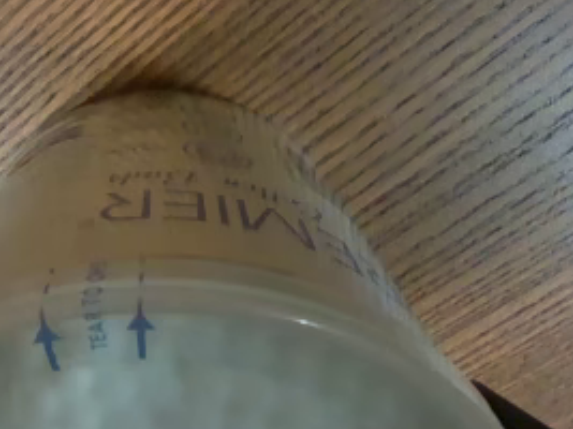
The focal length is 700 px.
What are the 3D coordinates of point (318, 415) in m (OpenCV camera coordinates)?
(0.003, 0.019, 0.070)

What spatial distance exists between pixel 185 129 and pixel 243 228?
3.8 cm

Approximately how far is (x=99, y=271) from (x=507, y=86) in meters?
0.102

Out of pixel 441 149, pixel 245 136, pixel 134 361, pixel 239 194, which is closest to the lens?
pixel 134 361

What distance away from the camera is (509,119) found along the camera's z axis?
14.5 cm

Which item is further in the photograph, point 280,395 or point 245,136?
point 245,136

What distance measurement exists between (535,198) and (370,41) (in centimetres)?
4.9

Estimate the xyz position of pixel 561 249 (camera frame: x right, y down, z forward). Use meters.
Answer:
(0.057, 0.007, 0.159)

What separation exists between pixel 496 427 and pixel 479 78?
0.082 meters

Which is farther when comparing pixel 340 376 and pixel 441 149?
pixel 441 149

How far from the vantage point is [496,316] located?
0.164 m

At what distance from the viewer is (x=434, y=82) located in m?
0.140

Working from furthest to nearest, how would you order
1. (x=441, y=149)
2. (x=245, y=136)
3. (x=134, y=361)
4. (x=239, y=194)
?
(x=441, y=149) → (x=245, y=136) → (x=239, y=194) → (x=134, y=361)

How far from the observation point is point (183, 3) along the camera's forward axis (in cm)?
12.7

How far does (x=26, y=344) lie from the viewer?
6.3cm

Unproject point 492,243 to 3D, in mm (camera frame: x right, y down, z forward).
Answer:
(42, 6, 156)

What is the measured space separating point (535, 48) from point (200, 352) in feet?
0.335

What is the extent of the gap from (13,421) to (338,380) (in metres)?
0.032

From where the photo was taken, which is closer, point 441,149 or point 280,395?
point 280,395

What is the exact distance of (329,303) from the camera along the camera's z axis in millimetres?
69

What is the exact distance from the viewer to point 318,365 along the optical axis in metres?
0.068

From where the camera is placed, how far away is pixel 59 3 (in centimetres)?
12.3

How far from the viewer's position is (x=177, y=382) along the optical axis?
67 mm
